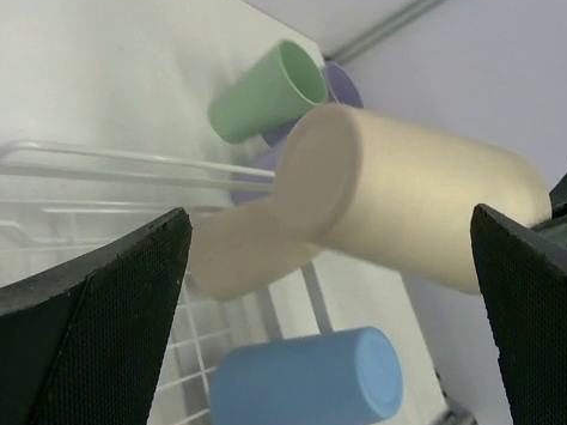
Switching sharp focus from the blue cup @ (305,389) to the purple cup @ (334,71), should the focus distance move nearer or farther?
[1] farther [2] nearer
[1]
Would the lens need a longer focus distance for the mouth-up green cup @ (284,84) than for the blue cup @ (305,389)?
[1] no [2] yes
[2]
